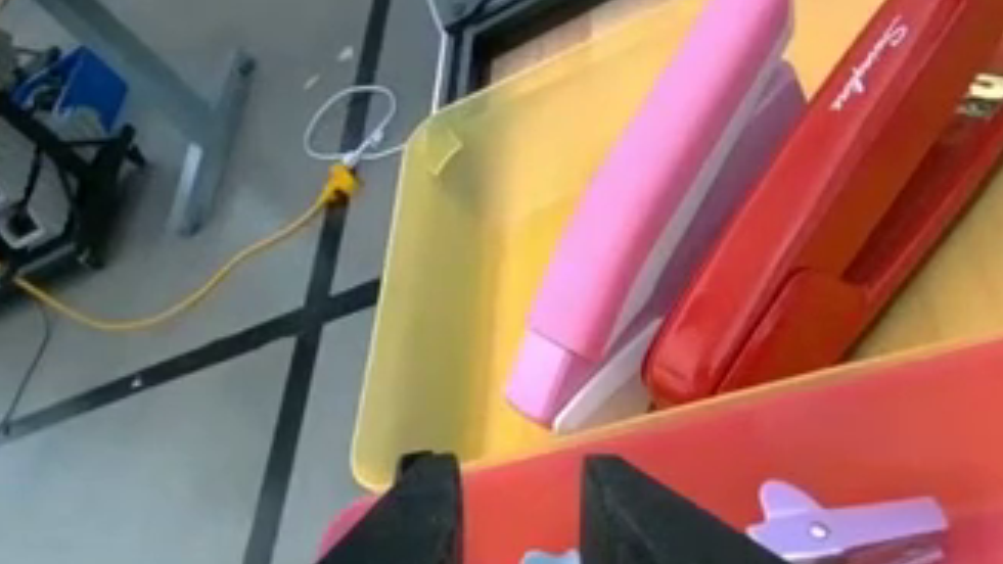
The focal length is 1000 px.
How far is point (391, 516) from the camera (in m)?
0.088
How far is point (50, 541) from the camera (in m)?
2.228
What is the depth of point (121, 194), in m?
3.085
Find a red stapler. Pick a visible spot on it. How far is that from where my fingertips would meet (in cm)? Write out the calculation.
Where the fingertips would meet: at (527, 509), depth: about 11.0 cm
Red stapler: at (933, 90), depth: about 30.1 cm
Ahead = object depth - fingertip depth = 30.1 - 11.0 = 19.1 cm
Right of the fingertips: about 14.2 cm
Down from the fingertips: about -9.4 cm
Total distance = sqrt(ahead^2 + right^2 + down^2) = sqrt(19.1^2 + 14.2^2 + (-9.4)^2) = 25.6 cm
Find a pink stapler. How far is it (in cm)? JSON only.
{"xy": [703, 139], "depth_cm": 33.1}
